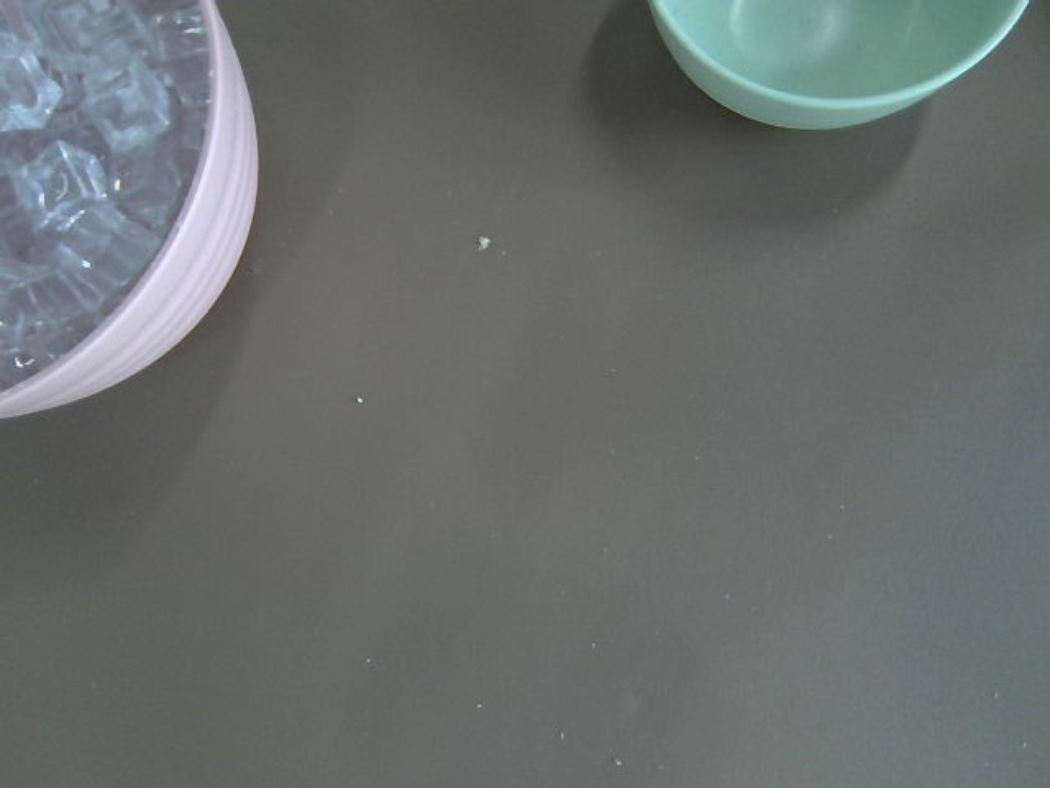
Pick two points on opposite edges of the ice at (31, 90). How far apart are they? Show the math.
Physical span ≈ 2.9 cm
Edges: (31, 50), (31, 128)
Span in pixels = 128 - 50 = 78 px
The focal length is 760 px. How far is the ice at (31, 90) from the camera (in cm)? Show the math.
Depth = focal length · physical span / span in pixels = 760 · 2.9 / 78 = 28.3 cm
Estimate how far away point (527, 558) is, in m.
0.29
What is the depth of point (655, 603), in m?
0.29
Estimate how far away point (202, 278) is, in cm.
25.0
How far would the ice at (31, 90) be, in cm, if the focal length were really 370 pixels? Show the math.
Depth = focal length · physical span / span in pixels = 370 · 2.9 / 78 = 13.8 cm
